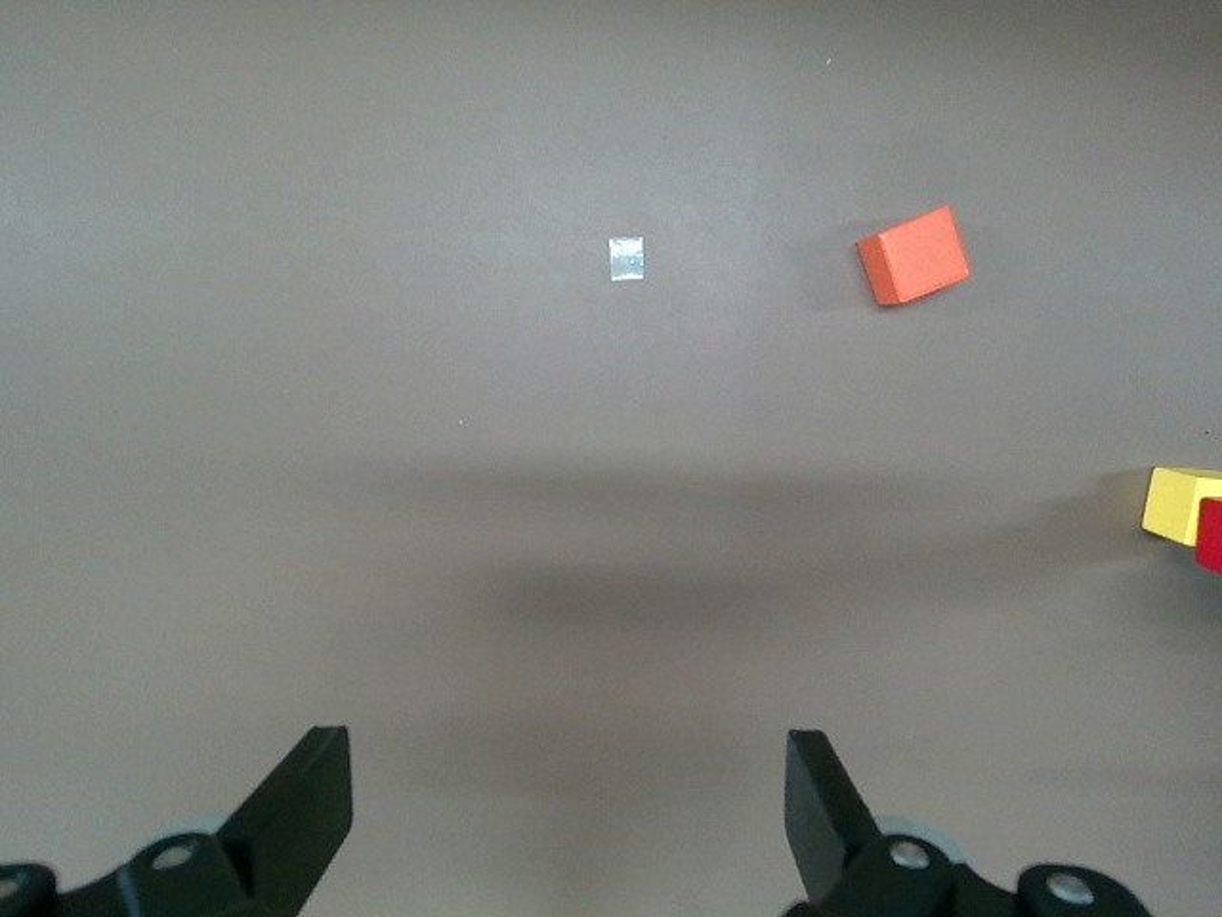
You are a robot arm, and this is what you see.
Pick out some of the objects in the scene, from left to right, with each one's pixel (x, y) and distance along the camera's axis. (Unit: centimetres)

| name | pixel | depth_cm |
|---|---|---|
| small silver square | [625, 253] | 52.6 |
| orange block | [904, 262] | 49.4 |
| yellow block | [1175, 495] | 53.5 |

